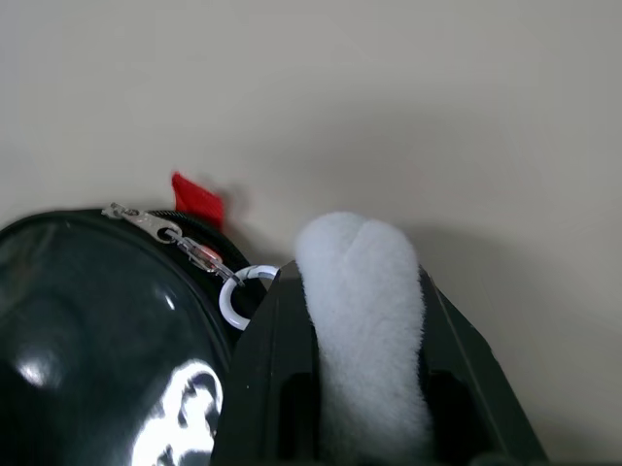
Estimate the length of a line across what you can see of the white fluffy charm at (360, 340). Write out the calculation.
Actual size ≈ 1.7 cm
Edges: (319, 346), (423, 331)
Apparent size = sqrt((423 - 319)^2 + (346 - 331)^2) = 105 px
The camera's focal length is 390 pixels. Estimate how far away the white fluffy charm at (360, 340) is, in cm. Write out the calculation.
Distance from the camera = focal length * actual size / apparent size = 390 * 1.7 / 105 = 6.3 cm
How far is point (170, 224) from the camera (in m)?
0.14
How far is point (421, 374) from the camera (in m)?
0.06
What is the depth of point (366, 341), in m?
0.06
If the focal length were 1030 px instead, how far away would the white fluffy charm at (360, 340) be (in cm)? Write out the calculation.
Distance from the camera = focal length * actual size / apparent size = 1030 * 1.7 / 105 = 16.7 cm
